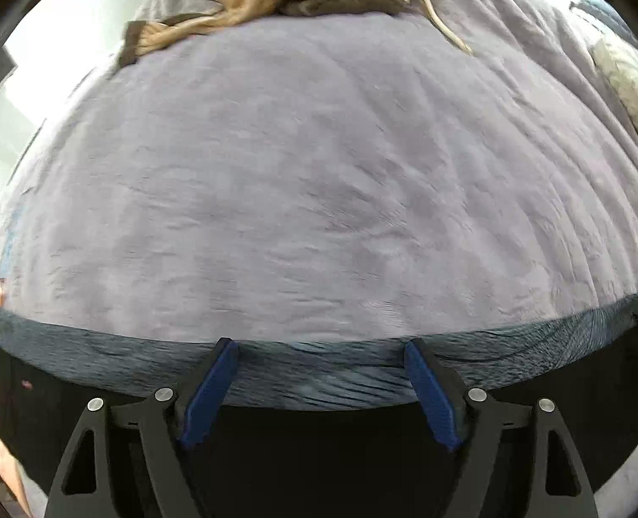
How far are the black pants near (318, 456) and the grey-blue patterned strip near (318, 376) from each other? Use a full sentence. Going straight from the black pants near (318, 456) to the grey-blue patterned strip near (318, 376) covers 0.042 metres.
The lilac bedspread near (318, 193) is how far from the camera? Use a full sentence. The z-distance from the camera to the lilac bedspread near (318, 193) is 0.135 metres.
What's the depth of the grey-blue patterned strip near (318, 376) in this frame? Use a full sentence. From the viewpoint of this photo, the grey-blue patterned strip near (318, 376) is 0.108 metres away.
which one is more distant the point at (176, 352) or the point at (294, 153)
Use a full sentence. Depth comparison of the point at (176, 352) and the point at (294, 153): the farther is the point at (294, 153).
